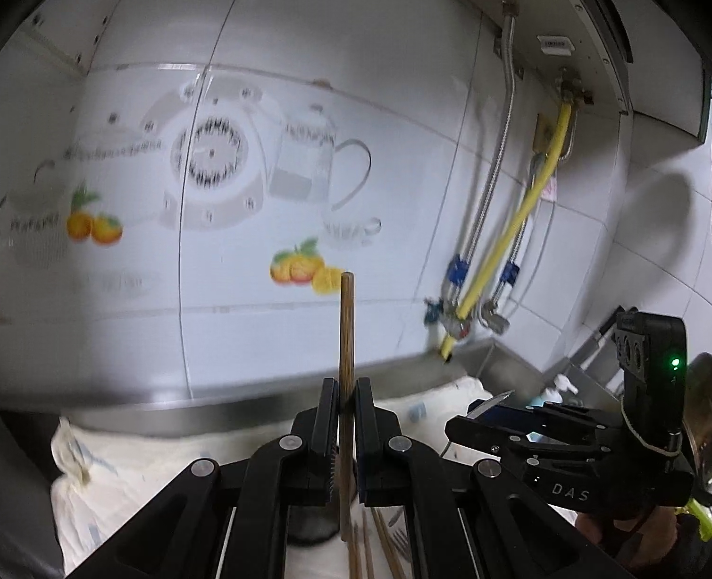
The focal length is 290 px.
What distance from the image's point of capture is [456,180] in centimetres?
38.9

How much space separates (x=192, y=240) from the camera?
247 millimetres

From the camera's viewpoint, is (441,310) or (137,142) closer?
(137,142)

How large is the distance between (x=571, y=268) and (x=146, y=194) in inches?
27.38

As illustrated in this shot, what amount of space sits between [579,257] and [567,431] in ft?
1.560

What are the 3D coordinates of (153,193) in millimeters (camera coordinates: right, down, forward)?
(-182, -91, 208)

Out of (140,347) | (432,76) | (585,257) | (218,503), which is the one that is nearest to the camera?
(218,503)

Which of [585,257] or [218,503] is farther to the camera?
[585,257]

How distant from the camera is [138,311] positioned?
24.0cm

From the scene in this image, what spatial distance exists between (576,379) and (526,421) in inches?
26.81

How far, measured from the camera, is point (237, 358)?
32.9 centimetres

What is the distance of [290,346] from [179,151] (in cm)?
26.6

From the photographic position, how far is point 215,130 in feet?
0.703

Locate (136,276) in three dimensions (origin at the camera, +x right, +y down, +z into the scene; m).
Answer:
(-0.215, -0.017, 0.226)

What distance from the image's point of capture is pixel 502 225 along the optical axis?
19.24 inches

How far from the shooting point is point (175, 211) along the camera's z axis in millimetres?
227

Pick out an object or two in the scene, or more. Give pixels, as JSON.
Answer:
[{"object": "slim brown wooden chopstick", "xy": [347, 341]}]

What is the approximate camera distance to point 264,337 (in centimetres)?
33.8
